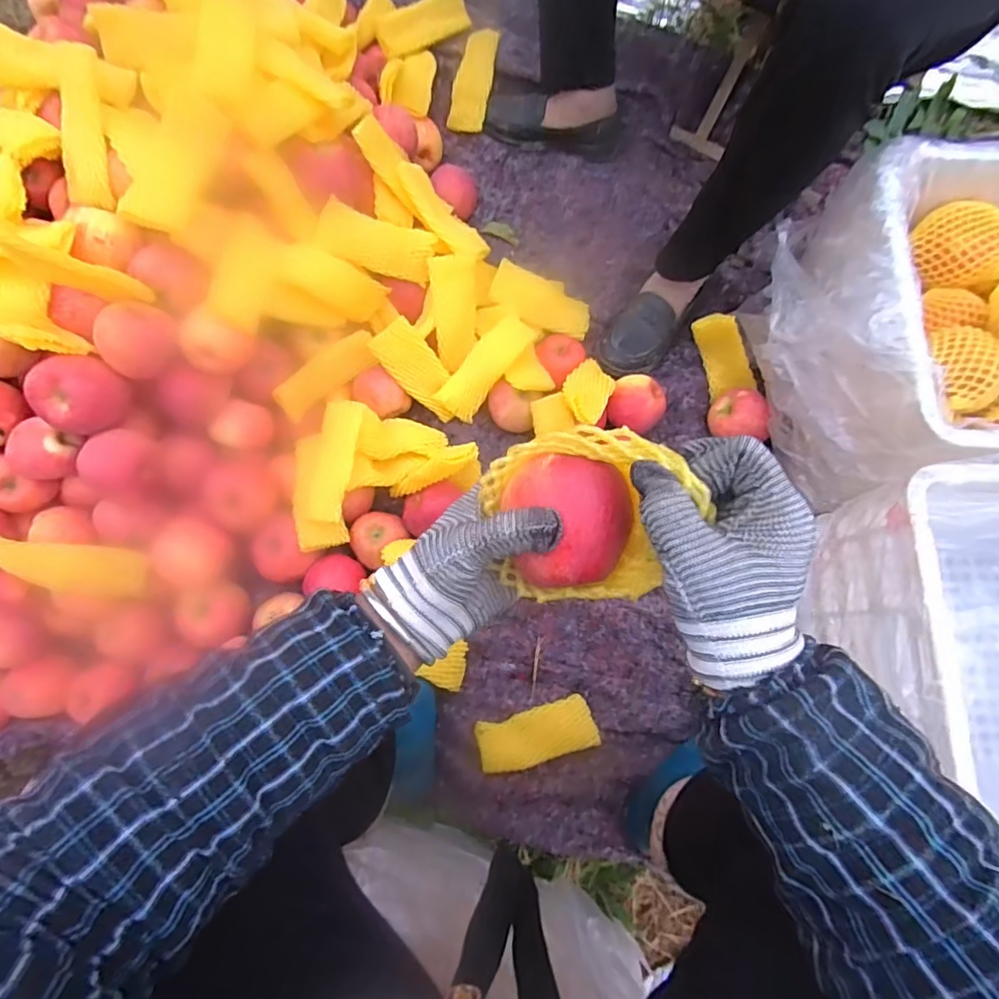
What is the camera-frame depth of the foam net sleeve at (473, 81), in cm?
91.6
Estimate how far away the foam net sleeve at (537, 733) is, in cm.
69.6
